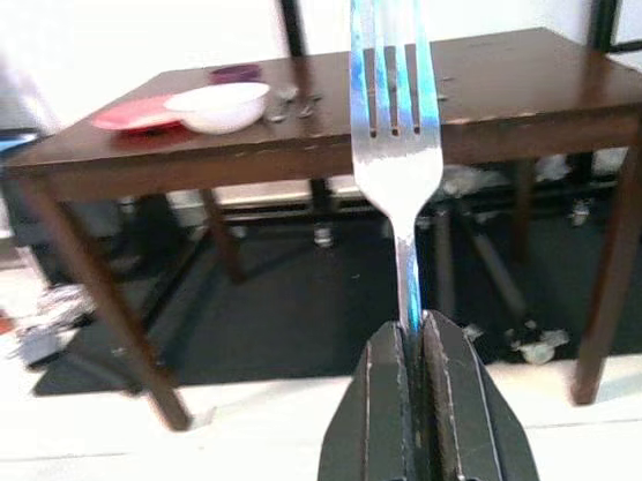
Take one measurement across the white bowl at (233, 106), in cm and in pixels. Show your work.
True size ~ 13.1 cm
Edges: (177, 115), (265, 102)
Size in pixels = sqrt((265 - 177)**2 + (115 - 102)**2) = 89 px
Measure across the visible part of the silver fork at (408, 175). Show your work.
True size ~ 2.4 cm
Edges: (354, 179), (441, 174)
Size in pixels = sqrt((441 - 354)**2 + (179 - 174)**2) = 87 px
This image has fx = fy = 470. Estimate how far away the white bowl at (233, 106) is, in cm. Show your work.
Distance from the camera = focal length * true size / size in pixels = 470 * 13.1 / 89 = 69.2 cm
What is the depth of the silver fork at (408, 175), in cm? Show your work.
Distance from the camera = focal length * true size / size in pixels = 470 * 2.4 / 87 = 13.0 cm
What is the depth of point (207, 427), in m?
1.055
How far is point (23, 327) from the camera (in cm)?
137.9
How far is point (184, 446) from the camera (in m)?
1.017
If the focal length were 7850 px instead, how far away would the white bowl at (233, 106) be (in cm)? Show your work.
Distance from the camera = focal length * true size / size in pixels = 7850 * 13.1 / 89 = 1155.4 cm
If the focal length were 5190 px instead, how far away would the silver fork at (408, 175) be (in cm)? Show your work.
Distance from the camera = focal length * true size / size in pixels = 5190 * 2.4 / 87 = 143.2 cm
